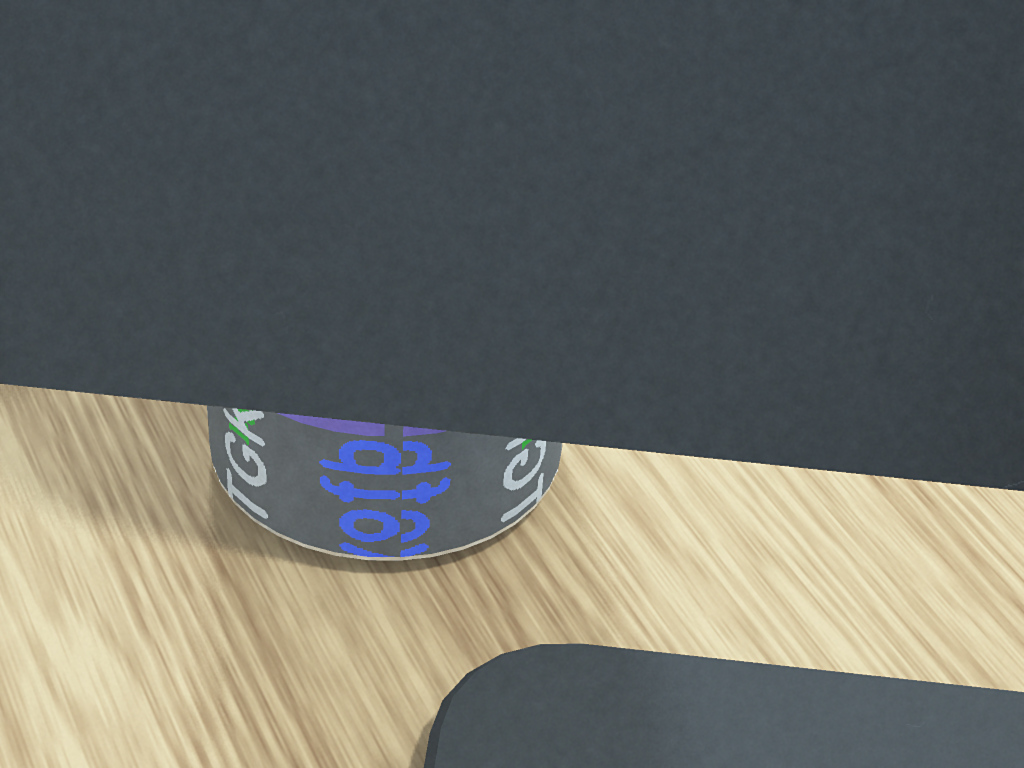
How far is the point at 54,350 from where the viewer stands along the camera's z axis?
0.21 meters

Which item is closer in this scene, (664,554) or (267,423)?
(267,423)

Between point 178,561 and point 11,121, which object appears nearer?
point 11,121

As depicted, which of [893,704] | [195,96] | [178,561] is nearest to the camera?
[195,96]

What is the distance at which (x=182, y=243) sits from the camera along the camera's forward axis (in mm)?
201

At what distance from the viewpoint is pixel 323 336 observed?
20.7cm

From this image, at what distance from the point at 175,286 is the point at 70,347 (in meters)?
0.02

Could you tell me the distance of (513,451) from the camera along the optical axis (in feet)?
1.24

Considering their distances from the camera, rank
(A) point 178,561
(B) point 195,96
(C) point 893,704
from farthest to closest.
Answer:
(A) point 178,561
(C) point 893,704
(B) point 195,96

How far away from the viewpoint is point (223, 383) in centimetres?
21.3

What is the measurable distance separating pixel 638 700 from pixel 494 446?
0.187ft

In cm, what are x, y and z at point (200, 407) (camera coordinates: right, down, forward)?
(-6.8, 0.5, 42.0)

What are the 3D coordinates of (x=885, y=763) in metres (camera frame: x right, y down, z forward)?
(0.065, 0.067, 0.340)

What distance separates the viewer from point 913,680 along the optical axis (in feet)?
1.17

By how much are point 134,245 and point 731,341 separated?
6.3cm

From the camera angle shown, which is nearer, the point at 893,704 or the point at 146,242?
the point at 146,242

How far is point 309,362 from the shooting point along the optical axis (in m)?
0.21

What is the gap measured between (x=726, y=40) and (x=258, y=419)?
20.4 cm

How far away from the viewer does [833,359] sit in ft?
0.66

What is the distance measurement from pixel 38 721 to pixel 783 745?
0.13 meters

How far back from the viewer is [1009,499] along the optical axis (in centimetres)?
41.0

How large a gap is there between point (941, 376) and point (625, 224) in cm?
3.8

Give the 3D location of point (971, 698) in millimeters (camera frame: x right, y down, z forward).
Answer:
(84, 57, 352)
